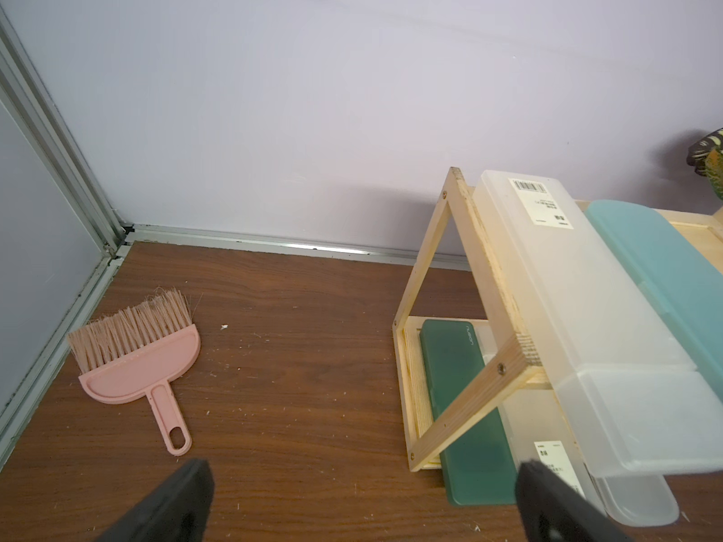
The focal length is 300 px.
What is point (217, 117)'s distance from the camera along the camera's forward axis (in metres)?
0.397

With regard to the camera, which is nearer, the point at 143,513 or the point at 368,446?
the point at 143,513

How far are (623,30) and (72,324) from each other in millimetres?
712

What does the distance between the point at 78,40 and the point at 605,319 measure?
1.753ft

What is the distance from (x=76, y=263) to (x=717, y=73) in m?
0.847

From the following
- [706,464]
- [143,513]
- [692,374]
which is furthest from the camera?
[692,374]

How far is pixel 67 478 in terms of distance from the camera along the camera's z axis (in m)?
0.276

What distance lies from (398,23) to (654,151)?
405 mm

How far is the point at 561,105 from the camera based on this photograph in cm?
39.5

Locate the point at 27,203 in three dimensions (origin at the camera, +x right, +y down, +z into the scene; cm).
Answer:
(-38.5, -7.3, 36.0)

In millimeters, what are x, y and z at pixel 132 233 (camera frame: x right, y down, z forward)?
(-360, -54, 487)

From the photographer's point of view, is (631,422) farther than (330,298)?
No

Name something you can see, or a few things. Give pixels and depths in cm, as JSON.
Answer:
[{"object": "pink brush", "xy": [137, 366], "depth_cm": 34.3}]

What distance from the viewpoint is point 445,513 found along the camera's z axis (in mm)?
300

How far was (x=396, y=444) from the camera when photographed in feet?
1.101

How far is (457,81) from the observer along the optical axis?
372 millimetres

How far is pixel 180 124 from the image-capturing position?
40.2cm

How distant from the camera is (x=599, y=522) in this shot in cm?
6.3
